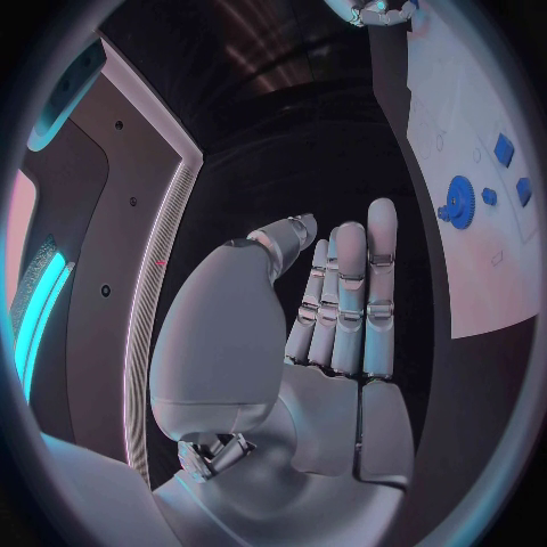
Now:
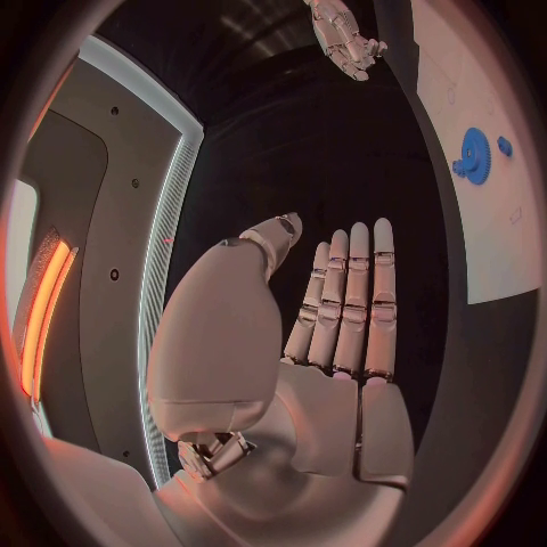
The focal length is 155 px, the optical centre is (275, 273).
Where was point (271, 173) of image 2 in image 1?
[267, 208]
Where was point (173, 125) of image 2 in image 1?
[174, 149]
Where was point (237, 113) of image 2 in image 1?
[236, 144]
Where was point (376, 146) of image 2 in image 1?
[368, 184]
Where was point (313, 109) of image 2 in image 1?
[309, 147]
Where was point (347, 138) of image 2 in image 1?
[340, 176]
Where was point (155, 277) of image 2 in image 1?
[146, 298]
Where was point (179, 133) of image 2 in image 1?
[179, 157]
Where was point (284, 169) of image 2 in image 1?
[279, 204]
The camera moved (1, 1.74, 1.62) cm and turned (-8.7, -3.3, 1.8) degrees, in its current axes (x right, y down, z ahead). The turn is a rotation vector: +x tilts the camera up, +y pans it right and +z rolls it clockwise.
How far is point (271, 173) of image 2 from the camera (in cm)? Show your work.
Same point in image 1: (267, 208)
Lens distortion: too large to triangulate
Depth by eye ~ 86.1 cm
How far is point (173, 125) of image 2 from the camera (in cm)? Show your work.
Same point in image 1: (174, 149)
Lens distortion: too large to triangulate
Depth by eye ~ 117.0 cm
